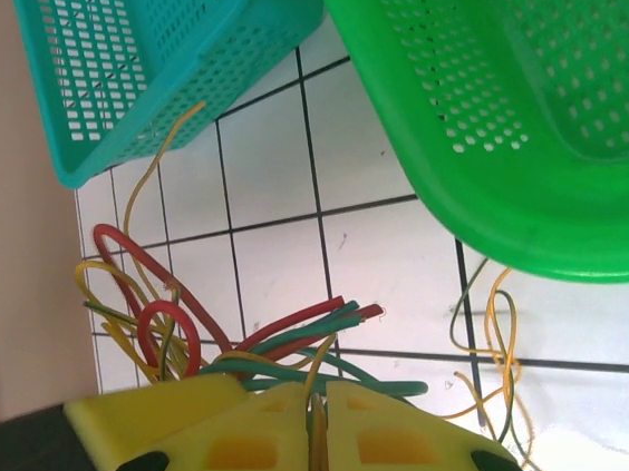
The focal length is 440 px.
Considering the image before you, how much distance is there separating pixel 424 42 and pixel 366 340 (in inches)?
7.54

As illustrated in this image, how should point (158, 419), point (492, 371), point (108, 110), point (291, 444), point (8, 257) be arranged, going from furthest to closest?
point (8, 257)
point (108, 110)
point (492, 371)
point (158, 419)
point (291, 444)

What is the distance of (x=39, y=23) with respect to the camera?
38.2cm

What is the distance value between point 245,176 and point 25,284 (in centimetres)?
42.0

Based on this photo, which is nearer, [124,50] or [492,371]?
[492,371]

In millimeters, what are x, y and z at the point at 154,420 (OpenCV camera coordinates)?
(-34, 39, 91)

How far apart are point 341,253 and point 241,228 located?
0.349 feet

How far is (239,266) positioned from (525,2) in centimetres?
27.4

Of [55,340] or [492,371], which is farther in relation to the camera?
[55,340]

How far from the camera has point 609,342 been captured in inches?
8.44

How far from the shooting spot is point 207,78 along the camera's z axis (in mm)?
293

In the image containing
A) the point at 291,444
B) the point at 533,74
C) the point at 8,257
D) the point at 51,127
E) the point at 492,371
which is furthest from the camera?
the point at 8,257

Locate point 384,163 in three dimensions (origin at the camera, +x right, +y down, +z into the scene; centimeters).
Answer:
(4.5, -4.7, 28.6)

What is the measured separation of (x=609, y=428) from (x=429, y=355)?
9.6cm

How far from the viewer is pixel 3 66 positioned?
0.60 metres

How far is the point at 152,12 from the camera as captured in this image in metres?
0.43

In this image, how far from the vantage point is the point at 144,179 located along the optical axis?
459 millimetres

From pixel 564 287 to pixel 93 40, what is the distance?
0.43 meters

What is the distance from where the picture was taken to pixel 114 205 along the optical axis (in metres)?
0.51

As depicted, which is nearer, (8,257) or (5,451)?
(5,451)

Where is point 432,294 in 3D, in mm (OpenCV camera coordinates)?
(72, 36, 271)

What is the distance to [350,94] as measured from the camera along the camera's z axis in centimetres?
29.8

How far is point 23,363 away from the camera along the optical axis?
1.899ft
